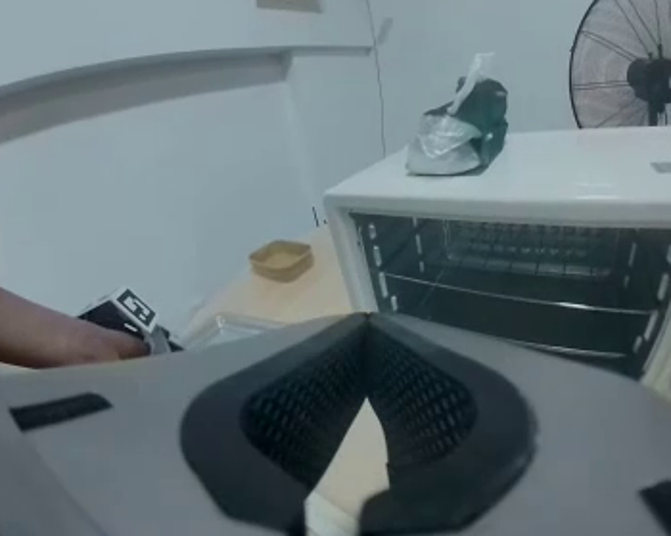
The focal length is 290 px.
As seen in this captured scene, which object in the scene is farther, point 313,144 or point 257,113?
point 313,144

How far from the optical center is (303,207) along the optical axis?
5.451ft

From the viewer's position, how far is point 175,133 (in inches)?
43.30

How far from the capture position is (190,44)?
87.4 centimetres

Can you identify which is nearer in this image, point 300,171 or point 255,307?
point 255,307

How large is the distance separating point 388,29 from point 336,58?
431 mm

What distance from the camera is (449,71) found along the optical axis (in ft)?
4.301

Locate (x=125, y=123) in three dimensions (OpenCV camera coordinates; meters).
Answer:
(-0.878, -0.520, 0.958)

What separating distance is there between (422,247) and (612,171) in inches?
12.48

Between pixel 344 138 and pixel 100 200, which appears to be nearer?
pixel 100 200

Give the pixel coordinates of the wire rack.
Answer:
(528, 255)

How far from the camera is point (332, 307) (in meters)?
0.583

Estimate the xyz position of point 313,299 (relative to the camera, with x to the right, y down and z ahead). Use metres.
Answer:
(-0.046, 0.066, 0.622)

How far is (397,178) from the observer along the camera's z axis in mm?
291

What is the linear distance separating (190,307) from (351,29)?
1790 millimetres

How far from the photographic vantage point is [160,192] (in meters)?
1.143

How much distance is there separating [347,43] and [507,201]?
67.79 inches

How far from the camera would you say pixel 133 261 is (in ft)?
3.783
